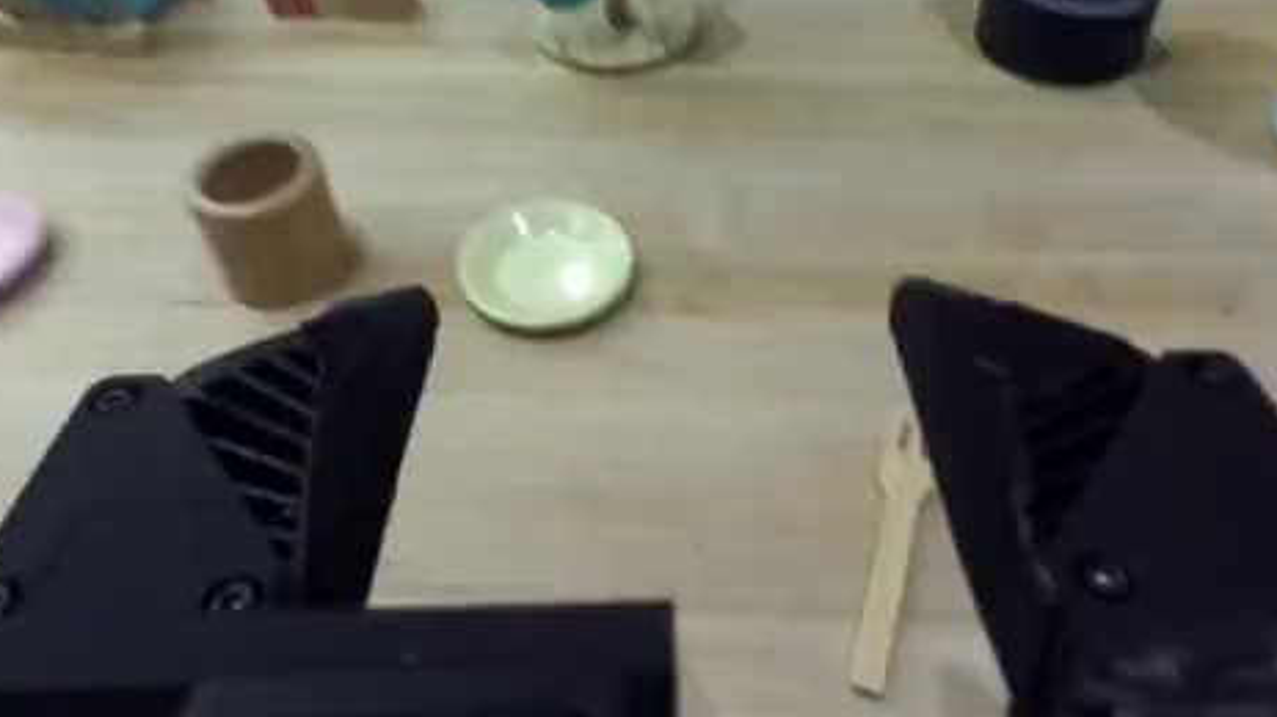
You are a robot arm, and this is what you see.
Looking at this photo, is the prongless wooden utensil at [903, 475] or the yellow-green plate at [547, 257] farther from where the picture was taken? Tell me briefly. Answer: I think the yellow-green plate.
What is the Euclidean distance between the yellow-green plate at [547, 257] and the prongless wooden utensil at [903, 475]? Round it. Tell me briefly. Answer: Somewhere around 19 centimetres.
Set the gripper width for the yellow-green plate at [547, 257]: how wide is it? Round it. Tell me briefly. Answer: 8 centimetres wide.
